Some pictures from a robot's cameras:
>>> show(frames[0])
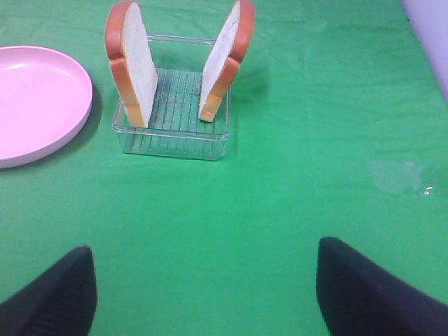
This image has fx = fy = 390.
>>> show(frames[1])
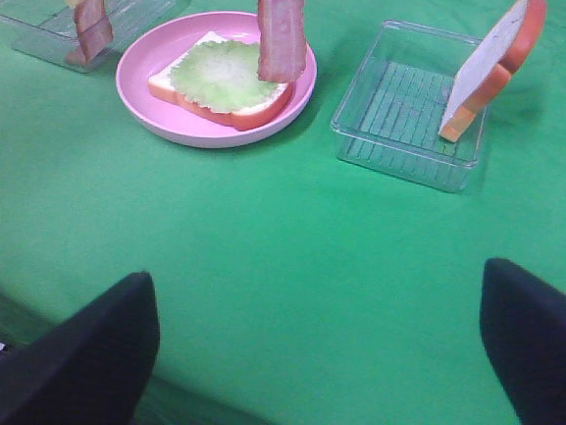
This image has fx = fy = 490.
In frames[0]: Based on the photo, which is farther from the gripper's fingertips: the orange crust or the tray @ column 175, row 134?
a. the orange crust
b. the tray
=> a
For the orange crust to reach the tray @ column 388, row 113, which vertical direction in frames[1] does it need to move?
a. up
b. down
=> b
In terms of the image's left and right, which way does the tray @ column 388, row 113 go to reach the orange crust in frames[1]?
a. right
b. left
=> a
